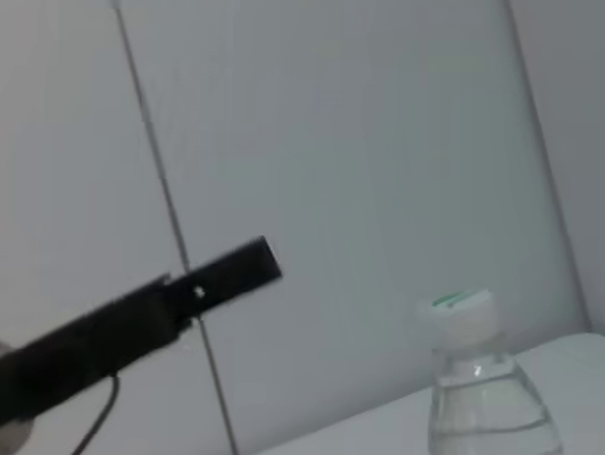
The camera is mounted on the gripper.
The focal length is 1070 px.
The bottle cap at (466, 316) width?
approximately 1.1 in
